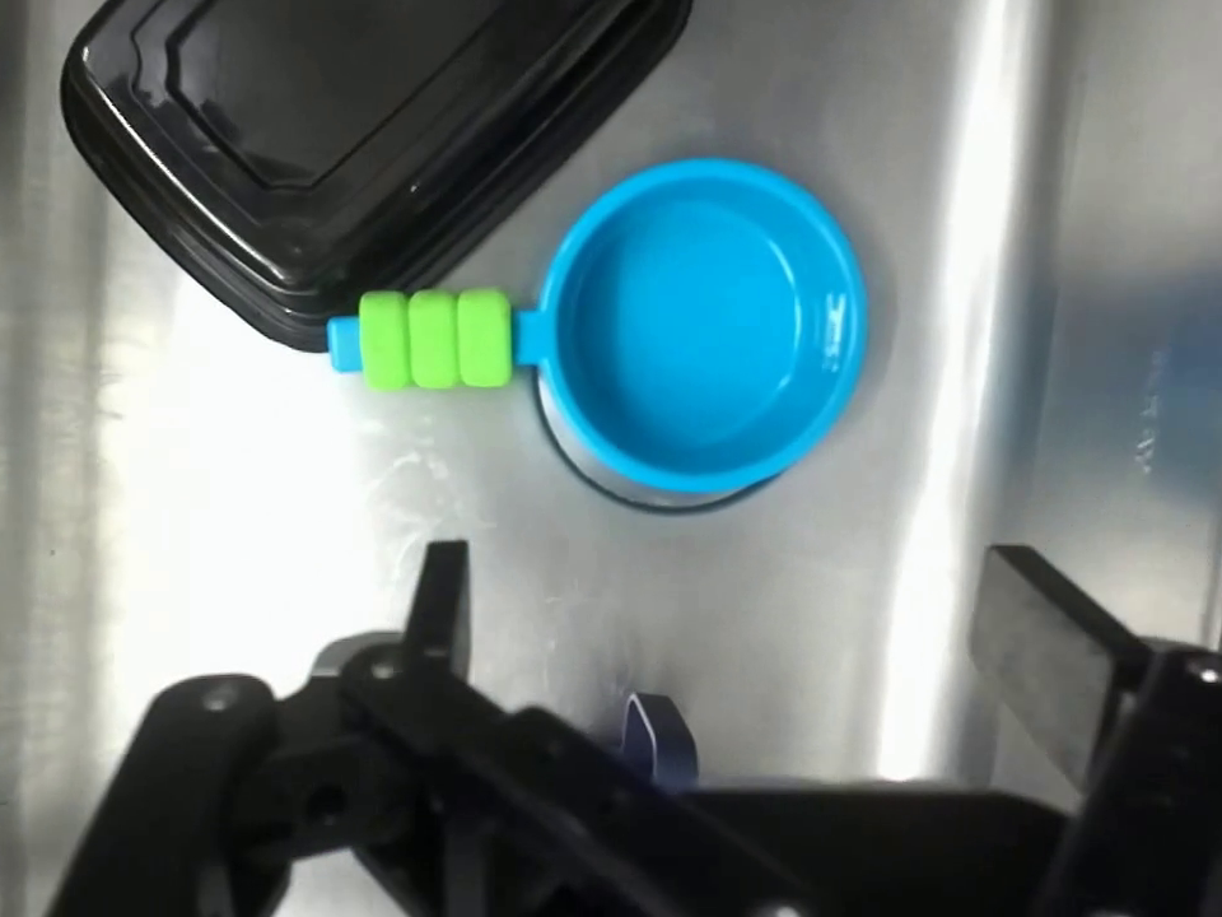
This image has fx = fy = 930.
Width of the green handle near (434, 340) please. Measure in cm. 3.3 centimetres
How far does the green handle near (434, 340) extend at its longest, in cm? close to 6.4 centimetres
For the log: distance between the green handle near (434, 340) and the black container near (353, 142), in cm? Roughly 6.9 centimetres in a straight line.
